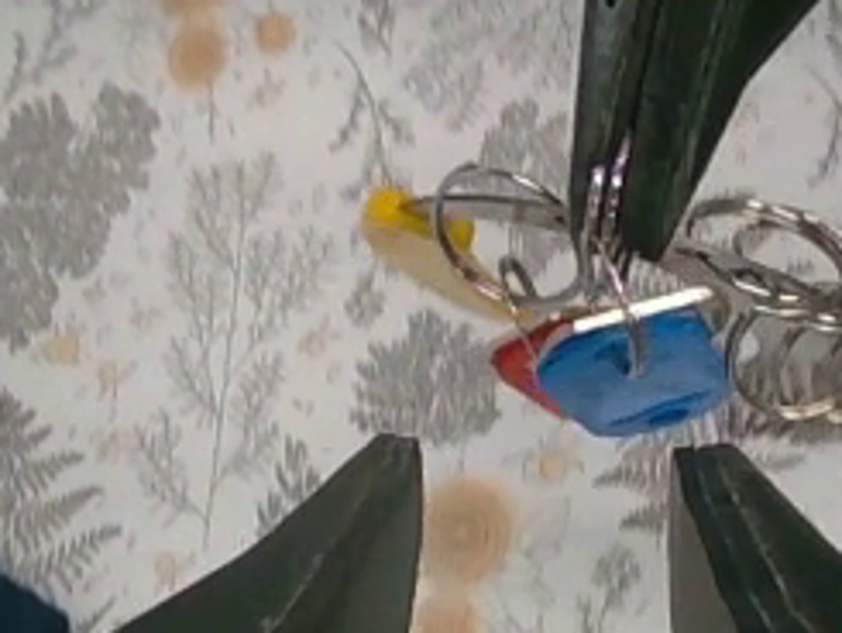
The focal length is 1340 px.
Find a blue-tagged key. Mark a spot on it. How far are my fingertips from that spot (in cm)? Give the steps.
Where the fingertips would meet: pixel (534, 468), depth ≈ 14.9 cm
Blue-tagged key: pixel (640, 369), depth ≈ 17.2 cm
Forward = object depth - fingertip depth = 17.2 - 14.9 = 2.3 cm
Right of the fingertips ≈ 1.3 cm
Down from the fingertips ≈ -1.0 cm
Total distance = sqrt(forward^2 + right^2 + down^2) = sqrt(2.3^2 + 1.3^2 + (-1.0)^2) = 2.8 cm
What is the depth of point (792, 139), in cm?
51.7
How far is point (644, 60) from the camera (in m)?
0.151
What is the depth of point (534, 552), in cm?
50.2
